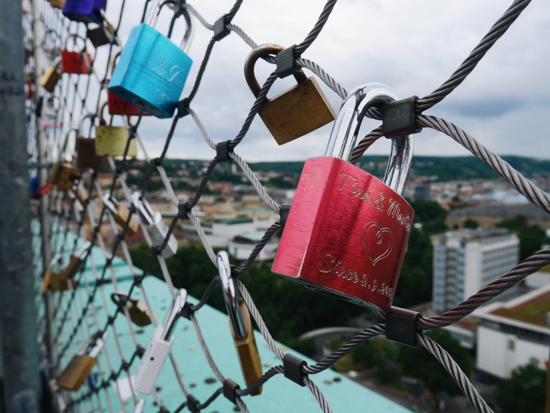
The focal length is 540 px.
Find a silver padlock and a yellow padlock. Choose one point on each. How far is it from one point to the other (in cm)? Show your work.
Silver padlock: at (159, 346), depth ≈ 30.2 cm
Yellow padlock: at (290, 102), depth ≈ 24.3 cm
Gap in the image plane ≈ 14.4 cm
Depth gap = 30.2 − 24.3 = 5.9 cm
Distance = √(gap in the image plane² + depth gap²) = √(14.4² + 5.9²) = 15.6 cm
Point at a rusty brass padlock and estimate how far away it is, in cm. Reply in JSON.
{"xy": [239, 324], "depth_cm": 25.6}
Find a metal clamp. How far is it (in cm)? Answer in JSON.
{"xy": [399, 117], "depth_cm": 18.8}
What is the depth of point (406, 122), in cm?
18.6
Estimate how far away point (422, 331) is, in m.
0.190
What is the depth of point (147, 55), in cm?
30.2
